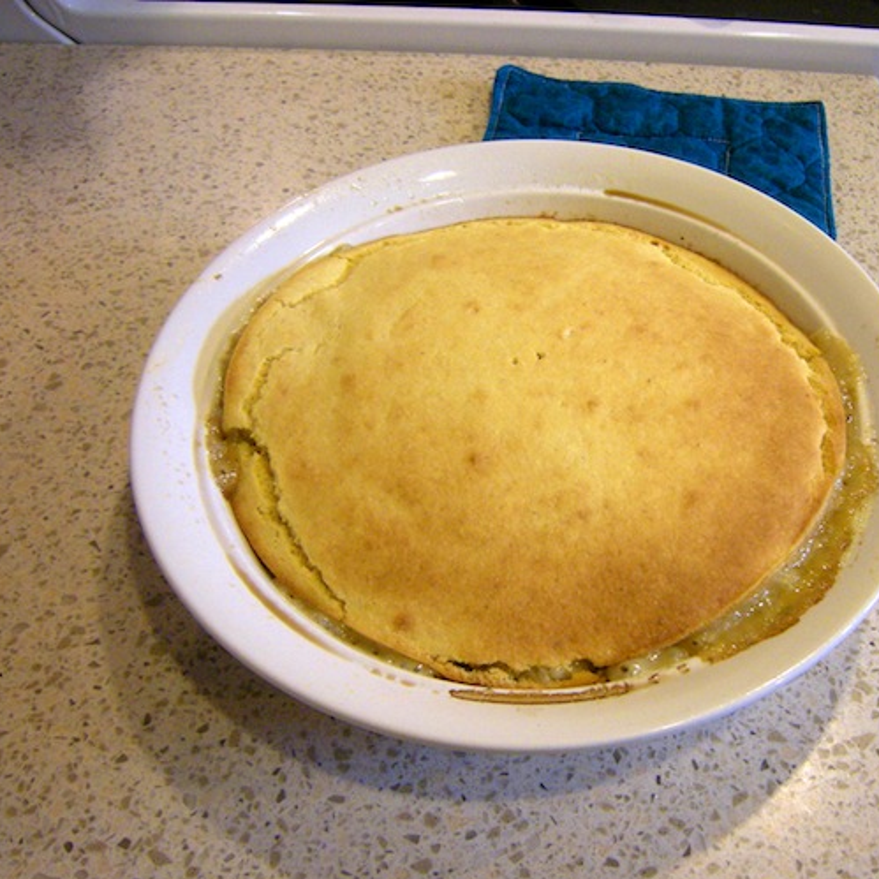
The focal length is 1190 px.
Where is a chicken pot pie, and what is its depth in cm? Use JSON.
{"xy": [525, 446], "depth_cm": 49.4}
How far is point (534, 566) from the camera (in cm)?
47.5
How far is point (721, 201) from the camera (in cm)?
57.0
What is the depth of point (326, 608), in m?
0.48
